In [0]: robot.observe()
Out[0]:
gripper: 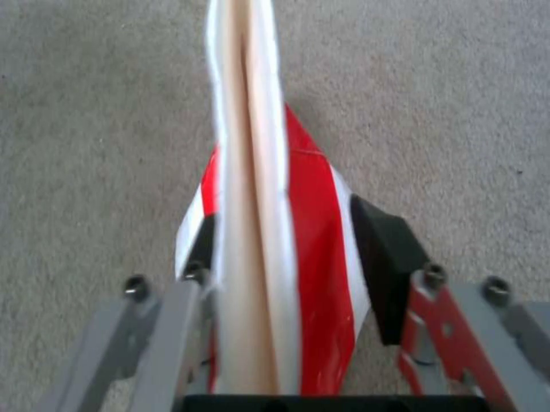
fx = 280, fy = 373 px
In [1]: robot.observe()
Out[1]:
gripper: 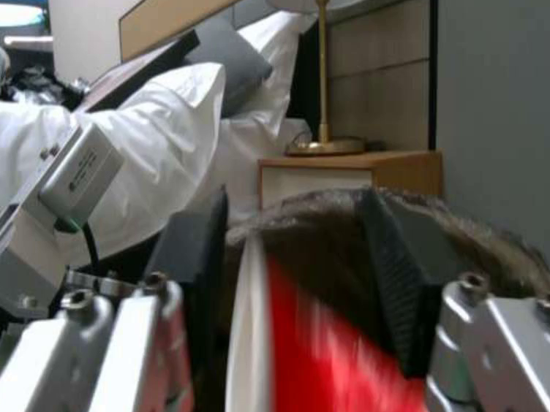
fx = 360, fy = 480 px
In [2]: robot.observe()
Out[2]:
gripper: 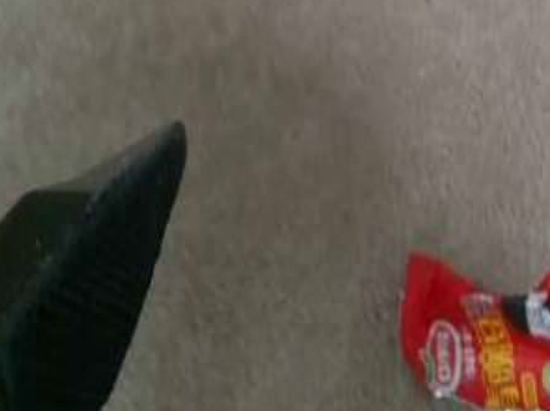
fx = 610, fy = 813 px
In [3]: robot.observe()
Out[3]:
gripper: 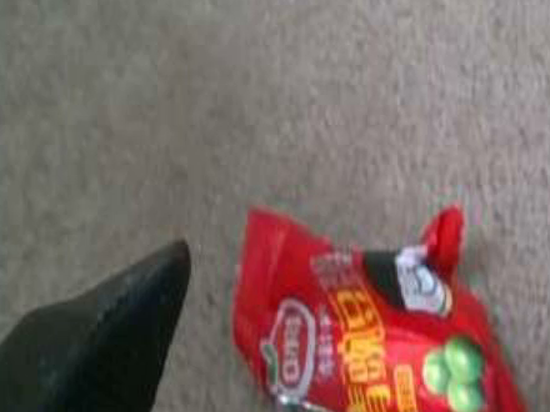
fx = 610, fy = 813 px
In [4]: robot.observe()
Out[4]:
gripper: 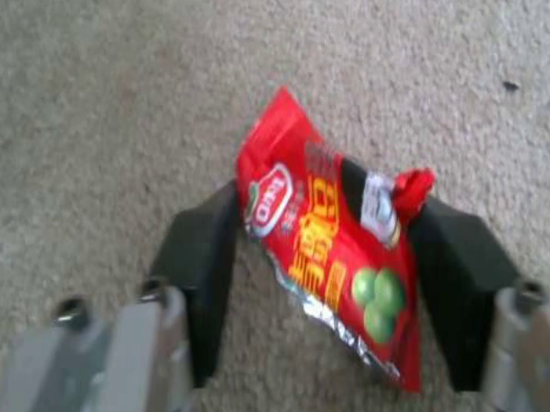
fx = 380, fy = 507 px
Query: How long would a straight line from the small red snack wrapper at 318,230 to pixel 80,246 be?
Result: My estimate is 8.2 centimeters.
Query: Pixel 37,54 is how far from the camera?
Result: 16.1 centimeters from the camera.
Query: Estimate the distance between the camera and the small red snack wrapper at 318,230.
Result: Approximately 11.4 centimeters.
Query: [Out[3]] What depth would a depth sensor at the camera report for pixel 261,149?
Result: Estimated at 19.2 centimeters.
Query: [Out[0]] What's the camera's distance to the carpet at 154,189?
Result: Somewhere near 17.9 centimeters.
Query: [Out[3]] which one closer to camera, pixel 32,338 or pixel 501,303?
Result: Pixel 32,338 is closest.
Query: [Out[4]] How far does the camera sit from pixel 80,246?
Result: Depth: 13.2 centimeters.
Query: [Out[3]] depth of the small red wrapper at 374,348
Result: It's 15.0 centimeters away.
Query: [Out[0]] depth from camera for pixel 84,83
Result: Somewhere near 22.6 centimeters.
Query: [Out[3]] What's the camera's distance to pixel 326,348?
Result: 15.5 centimeters.
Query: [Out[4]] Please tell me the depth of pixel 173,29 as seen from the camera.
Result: 16.3 centimeters.
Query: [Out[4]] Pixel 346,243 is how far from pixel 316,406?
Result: Best guess: 3.7 centimeters.
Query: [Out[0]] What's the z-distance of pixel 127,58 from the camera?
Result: It's about 23.5 centimeters away.
